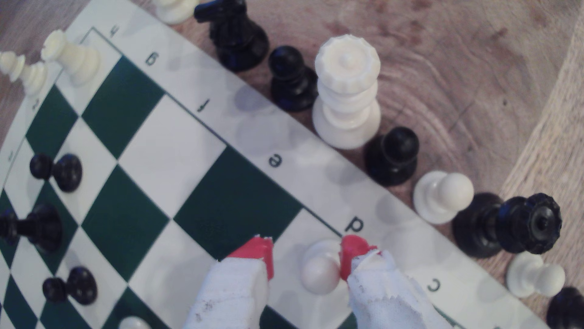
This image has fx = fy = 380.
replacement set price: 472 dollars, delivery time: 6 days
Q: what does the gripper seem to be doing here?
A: it seems to be picking up or placing a white chess piece on the board.
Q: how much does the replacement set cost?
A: the replacement set costs 472 dollars.
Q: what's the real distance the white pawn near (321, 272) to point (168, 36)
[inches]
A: 4.9 inches.
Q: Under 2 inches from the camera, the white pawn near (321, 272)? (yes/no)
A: No.
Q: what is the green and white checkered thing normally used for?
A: it's normally used for playing board games like chess.
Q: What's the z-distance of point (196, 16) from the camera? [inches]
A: 4.6 inches.
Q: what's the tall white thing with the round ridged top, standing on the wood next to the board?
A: it's a white chess piece, probably the queen.
